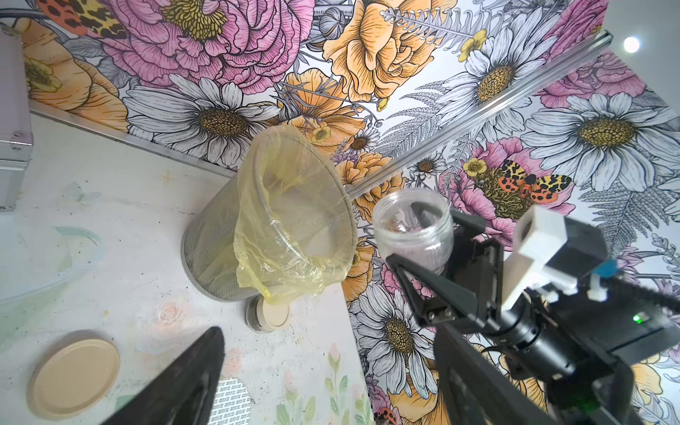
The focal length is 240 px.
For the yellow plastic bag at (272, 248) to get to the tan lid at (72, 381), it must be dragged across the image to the left.
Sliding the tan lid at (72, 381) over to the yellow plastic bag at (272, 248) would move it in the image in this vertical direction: up.
